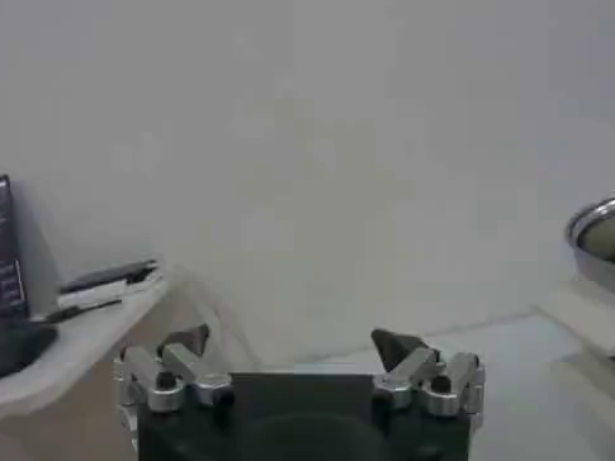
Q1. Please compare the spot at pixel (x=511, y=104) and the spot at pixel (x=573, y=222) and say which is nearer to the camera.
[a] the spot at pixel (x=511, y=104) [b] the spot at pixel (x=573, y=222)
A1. b

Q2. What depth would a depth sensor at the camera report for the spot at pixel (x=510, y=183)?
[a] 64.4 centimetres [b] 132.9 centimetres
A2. a

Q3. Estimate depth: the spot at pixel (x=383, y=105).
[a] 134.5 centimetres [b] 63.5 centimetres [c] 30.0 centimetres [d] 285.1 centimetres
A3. b

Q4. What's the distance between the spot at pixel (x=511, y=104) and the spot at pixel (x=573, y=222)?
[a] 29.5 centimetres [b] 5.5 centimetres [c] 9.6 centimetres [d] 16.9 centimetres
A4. a

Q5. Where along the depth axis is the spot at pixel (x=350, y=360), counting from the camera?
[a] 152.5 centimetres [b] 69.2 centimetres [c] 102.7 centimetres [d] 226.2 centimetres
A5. b

